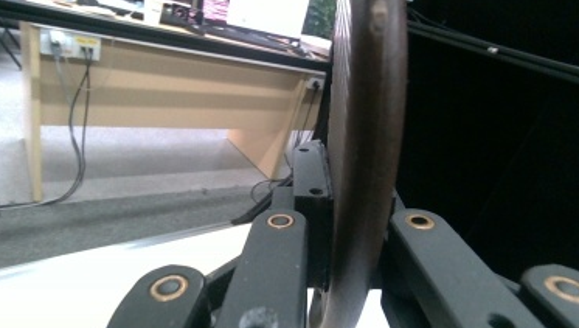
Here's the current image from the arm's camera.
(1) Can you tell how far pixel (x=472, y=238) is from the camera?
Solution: roughly 45.2 inches
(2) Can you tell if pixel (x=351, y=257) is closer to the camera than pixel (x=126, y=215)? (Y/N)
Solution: Y
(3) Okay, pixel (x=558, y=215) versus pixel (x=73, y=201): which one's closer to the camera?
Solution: pixel (x=558, y=215)
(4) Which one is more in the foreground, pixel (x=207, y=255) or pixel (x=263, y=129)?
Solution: pixel (x=207, y=255)
